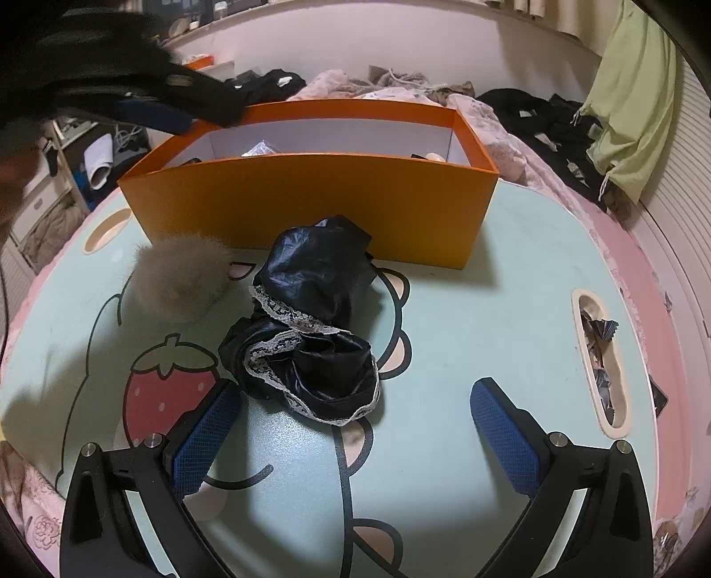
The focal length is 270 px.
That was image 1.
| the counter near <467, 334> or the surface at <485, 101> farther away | the surface at <485, 101> |
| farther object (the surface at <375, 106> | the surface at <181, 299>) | the surface at <375, 106> |
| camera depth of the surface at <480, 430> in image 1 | 9.9 centimeters |
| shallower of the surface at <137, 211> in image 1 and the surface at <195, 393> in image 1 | the surface at <195, 393> in image 1 |
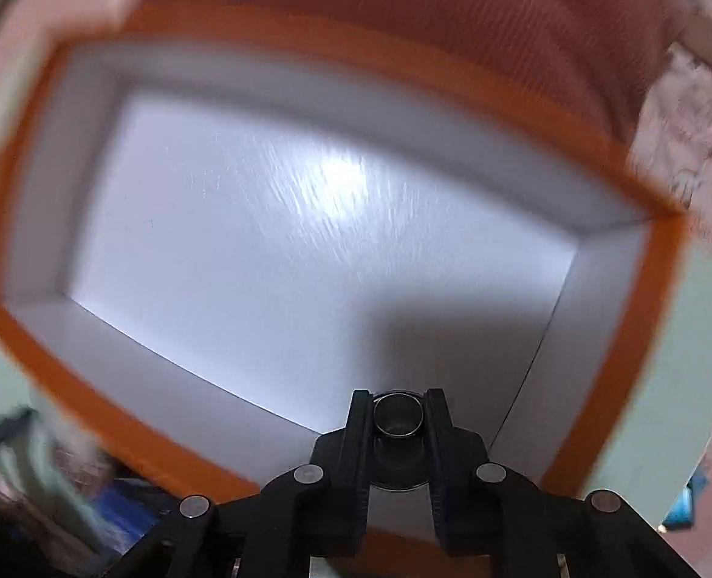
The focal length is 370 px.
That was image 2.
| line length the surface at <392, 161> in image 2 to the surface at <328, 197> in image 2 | 3.0 centimeters |
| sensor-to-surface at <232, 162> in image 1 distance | 11.4 centimeters |
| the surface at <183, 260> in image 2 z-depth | 17.1 centimeters |
